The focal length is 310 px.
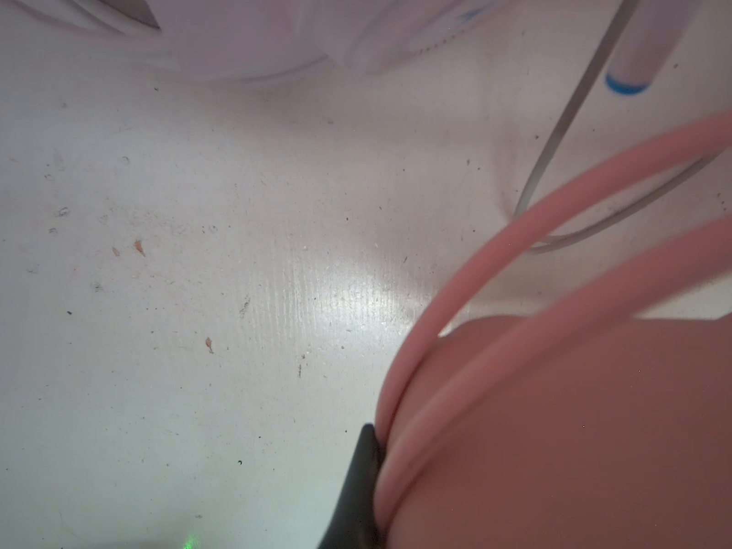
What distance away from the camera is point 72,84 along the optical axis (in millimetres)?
137

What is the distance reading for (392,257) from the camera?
0.574ft

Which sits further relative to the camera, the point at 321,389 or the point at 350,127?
the point at 321,389

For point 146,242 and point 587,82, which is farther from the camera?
point 146,242

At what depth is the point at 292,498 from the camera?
26.0 centimetres

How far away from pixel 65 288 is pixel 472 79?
234 millimetres

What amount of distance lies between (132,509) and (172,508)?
0.029m

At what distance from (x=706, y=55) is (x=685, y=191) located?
0.064m

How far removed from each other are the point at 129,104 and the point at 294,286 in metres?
0.107

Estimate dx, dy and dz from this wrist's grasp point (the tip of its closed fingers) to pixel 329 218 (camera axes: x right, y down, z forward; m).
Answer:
(-0.023, -0.078, 0.070)

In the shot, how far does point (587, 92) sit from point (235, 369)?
24.5 centimetres

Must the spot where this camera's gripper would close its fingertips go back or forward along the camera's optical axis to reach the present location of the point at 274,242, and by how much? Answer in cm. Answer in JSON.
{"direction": "forward", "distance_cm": 7.4}

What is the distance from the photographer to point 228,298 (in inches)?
7.16

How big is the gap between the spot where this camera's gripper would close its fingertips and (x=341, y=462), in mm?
176

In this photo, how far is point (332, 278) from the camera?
0.588 ft

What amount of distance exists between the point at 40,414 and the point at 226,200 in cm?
19.0

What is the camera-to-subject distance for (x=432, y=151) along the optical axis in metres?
0.152

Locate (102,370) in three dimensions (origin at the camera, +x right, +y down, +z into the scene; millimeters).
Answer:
(-161, 55, 199)

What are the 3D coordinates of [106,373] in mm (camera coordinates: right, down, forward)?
(-160, 57, 200)

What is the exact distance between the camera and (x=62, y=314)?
0.182 meters

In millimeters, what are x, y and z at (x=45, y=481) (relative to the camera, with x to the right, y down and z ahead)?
(-230, 139, 237)

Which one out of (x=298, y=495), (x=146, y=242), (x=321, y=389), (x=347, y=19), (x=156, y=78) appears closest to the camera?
(x=347, y=19)

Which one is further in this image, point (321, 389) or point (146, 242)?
point (321, 389)

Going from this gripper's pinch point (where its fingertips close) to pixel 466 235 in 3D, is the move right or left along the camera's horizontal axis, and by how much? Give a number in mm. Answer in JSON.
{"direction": "right", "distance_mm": 53}

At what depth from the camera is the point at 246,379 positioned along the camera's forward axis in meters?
0.207

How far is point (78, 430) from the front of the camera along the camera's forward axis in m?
0.218

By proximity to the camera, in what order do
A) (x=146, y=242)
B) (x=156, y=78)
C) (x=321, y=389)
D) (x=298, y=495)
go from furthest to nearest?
(x=298, y=495), (x=321, y=389), (x=146, y=242), (x=156, y=78)
